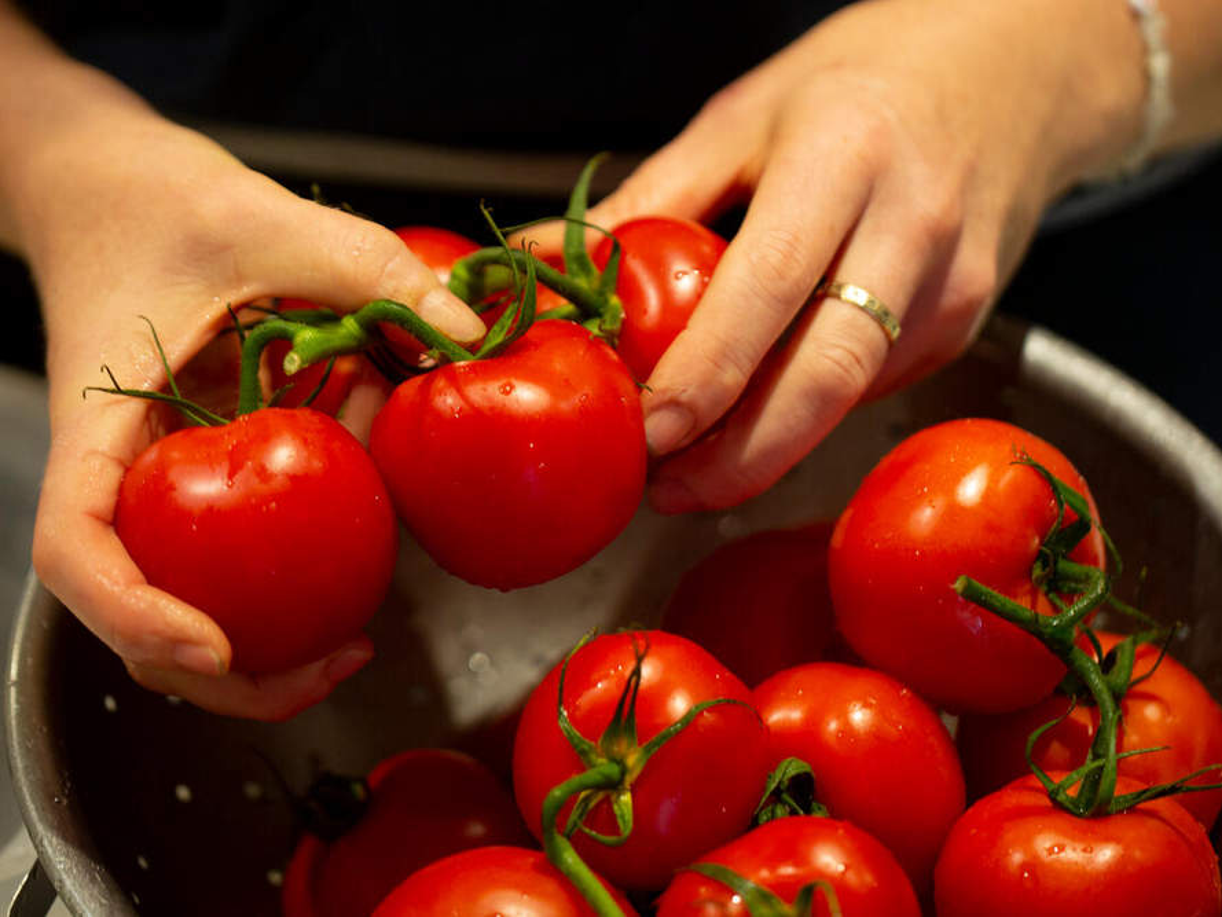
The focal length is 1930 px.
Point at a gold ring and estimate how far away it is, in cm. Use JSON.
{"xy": [863, 304], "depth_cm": 45.8}
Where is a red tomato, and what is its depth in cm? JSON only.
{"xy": [940, 545], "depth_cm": 42.3}
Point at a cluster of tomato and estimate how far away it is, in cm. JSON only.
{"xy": [430, 440], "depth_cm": 40.2}
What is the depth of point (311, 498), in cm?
39.5
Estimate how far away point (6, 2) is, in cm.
54.7
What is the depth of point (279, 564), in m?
0.396
